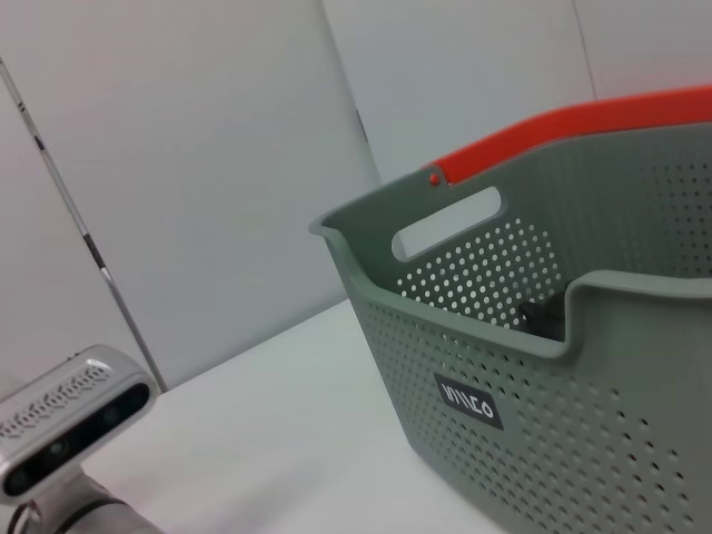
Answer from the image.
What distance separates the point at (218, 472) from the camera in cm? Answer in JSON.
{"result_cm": 60.8}
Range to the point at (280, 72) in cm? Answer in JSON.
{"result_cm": 84.8}
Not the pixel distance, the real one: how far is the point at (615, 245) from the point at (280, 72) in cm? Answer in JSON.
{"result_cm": 48.0}
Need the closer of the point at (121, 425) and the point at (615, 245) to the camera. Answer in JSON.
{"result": "point at (121, 425)"}
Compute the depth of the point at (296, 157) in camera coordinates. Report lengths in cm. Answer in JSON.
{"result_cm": 87.6}
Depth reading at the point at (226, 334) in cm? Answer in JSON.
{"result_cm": 87.9}
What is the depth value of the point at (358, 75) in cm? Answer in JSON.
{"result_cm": 85.4}
